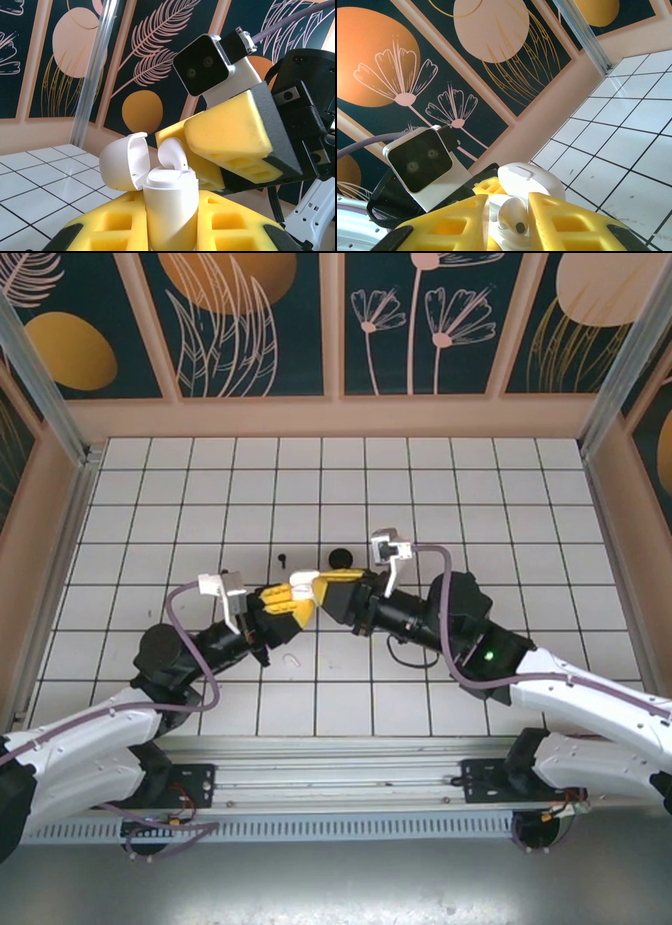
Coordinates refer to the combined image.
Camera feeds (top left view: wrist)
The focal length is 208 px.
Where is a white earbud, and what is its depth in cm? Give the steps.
Position in the image: (172, 153)
Endpoints: (158, 158), (184, 152)
Apparent span = sqrt((184 - 158)^2 + (158 - 152)^2) = 27 px
Physical span ≈ 1.3 cm
Distance = focal length * physical span / apparent span = 208 * 1.3 / 27 = 10.0 cm
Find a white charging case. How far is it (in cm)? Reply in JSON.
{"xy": [168, 209], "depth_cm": 6.9}
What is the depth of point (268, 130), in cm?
9.6
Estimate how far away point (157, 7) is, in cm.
77.0
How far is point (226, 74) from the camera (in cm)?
16.6
